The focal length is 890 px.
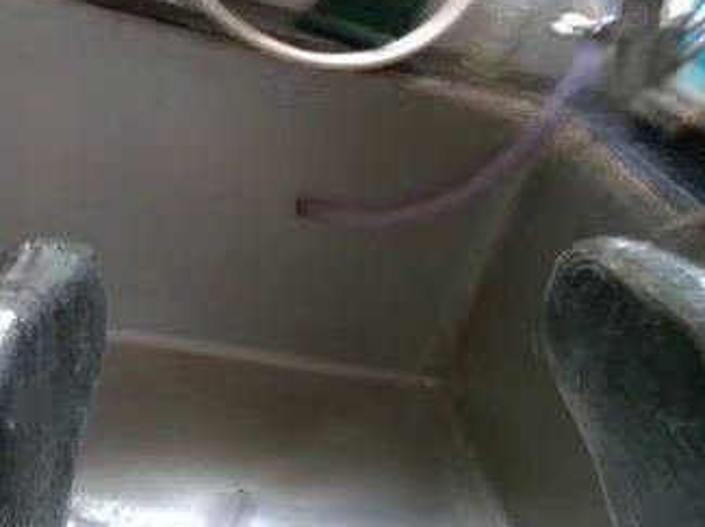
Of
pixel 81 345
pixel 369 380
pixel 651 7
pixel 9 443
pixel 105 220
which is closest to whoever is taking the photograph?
pixel 9 443

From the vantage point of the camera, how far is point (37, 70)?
1.574 feet

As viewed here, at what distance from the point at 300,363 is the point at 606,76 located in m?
0.298

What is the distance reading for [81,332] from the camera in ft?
0.292

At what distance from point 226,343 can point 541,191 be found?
0.772ft

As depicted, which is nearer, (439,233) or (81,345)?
(81,345)

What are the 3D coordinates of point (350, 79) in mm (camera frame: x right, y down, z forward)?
(-2, -114, 527)

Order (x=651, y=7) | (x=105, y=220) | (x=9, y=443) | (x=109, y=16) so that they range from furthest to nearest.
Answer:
(x=105, y=220) → (x=109, y=16) → (x=651, y=7) → (x=9, y=443)

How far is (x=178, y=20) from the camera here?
1.573ft

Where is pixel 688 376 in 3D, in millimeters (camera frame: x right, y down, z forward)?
(28, 9, 75)

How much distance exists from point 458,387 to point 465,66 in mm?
221

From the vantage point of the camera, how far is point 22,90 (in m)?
0.483

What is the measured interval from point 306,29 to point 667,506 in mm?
484

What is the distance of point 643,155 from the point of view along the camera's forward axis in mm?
519

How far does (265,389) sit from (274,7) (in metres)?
0.256

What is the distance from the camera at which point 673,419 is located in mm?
79

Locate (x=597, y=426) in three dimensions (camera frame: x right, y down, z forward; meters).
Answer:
(0.026, 0.017, 0.095)

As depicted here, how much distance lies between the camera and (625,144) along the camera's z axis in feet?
1.735

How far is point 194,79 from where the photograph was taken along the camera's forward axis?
0.505 metres

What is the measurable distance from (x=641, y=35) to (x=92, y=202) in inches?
12.89

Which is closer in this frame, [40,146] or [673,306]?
[673,306]

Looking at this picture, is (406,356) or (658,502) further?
(406,356)

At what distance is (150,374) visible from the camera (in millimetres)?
564
